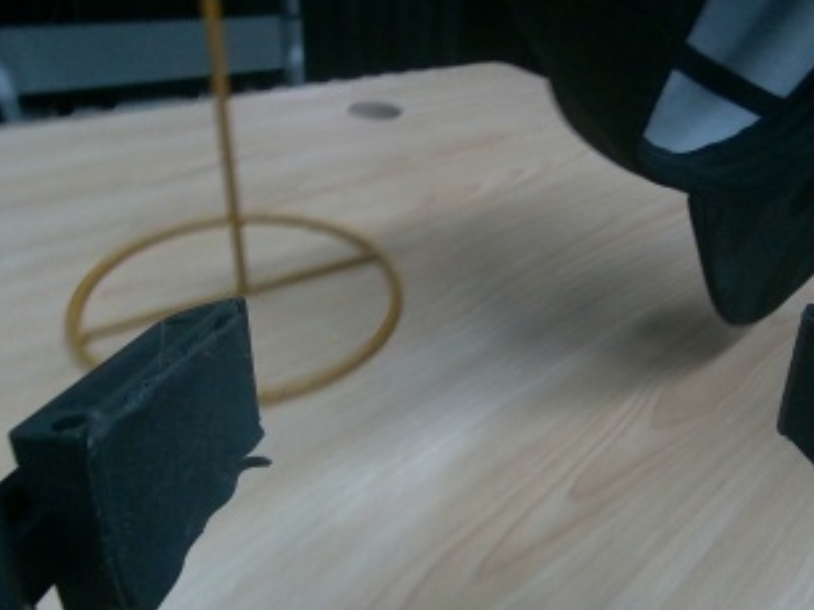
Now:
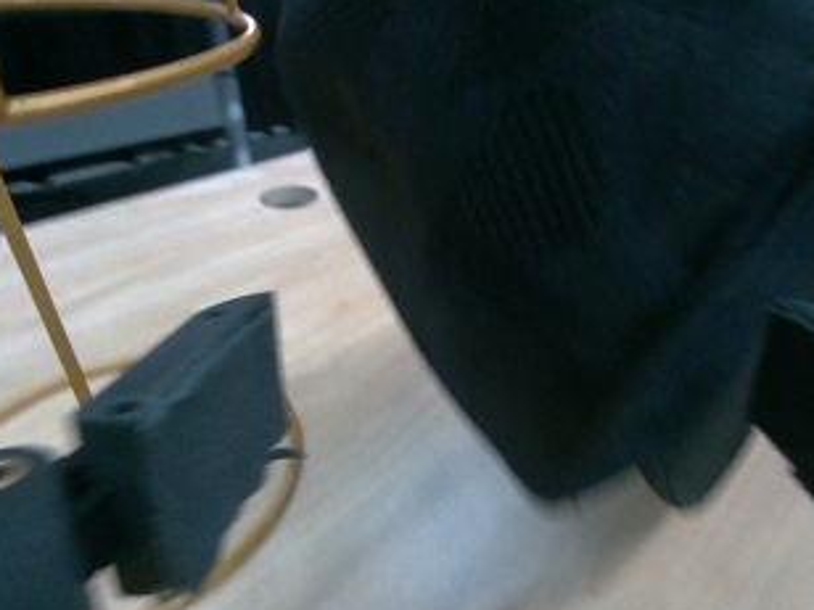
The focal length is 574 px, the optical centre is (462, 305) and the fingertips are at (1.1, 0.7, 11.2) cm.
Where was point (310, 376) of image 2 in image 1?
[402, 247]
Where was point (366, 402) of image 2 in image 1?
[454, 271]
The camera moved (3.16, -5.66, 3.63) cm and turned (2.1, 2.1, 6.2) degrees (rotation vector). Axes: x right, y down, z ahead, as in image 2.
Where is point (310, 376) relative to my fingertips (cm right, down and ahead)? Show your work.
In image 1: (402, 247)
Lens distortion: small
Without the rotation = (402, 247) rotated by (-2.1, -2.1, -6.2) degrees = (376, 276)
Shift in y = 276 - 376 = -100 px
Pixels from centre = 276 - 305 = -29 px
Depth = (focal length · move down - pixels from centre · move ahead) / shift = (574 · (-5.66) - (-29) · 3.63) / (-100) = (-3248.84 - (-105.27)) / (-100) = -3143.57 / (-100) = 31.4 cm
Right of the camera = (x - centre x) · depth / focal length = (310 - 462) · 31.4 / 574 = -8.3 cm
Down from the camera = (y - centre y) · depth / focal length = (376 - 305) · 31.4 / 574 = 3.9 cm
Offset = (right, down, depth) - fingertips = (-8.3, 3.9, 31.4) - (1.1, 0.7, 11.2) = (-9.4, 3.2, 20.2) cm
If I closed now, would that point be between the fingertips? no
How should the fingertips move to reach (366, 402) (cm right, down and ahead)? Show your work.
In image 1: (454, 271)
Lens distortion: small
Without the rotation = (454, 271) rotated by (-2.1, -2.1, -6.2) degrees = (431, 294)
Shift in y = 294 - 402 = -108 px
Pixels from centre = 294 - 305 = -11 px
Depth = (focal length · move down - pixels from centre · move ahead) / shift = (574 · (-5.66) - (-11) · 3.63) / (-108) = (-3248.84 - (-39.93)) / (-108) = -3208.91 / (-108) = 29.7 cm
Right of the camera = (x - centre x) · depth / focal length = (366 - 462) · 29.7 / 574 = -5.0 cm
Down from the camera = (y - centre y) · depth / focal length = (402 - 305) · 29.7 / 574 = 5.0 cm
Offset = (right, down, depth) - fingertips = (-5.0, 5.0, 29.7) - (1.1, 0.7, 11.2) = (-6.1, 4.3, 18.5) cm
If I closed now, would that point be between the fingertips? no
